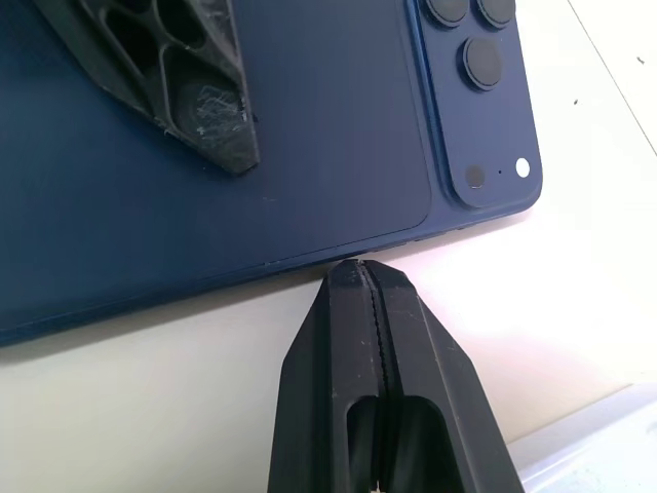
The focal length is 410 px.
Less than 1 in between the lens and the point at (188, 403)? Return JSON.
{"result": false}
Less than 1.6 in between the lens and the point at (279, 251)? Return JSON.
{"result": false}
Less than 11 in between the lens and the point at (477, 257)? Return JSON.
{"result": true}
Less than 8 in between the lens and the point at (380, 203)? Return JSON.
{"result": true}
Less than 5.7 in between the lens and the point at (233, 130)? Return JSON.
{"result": true}
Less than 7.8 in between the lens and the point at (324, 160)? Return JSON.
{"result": true}
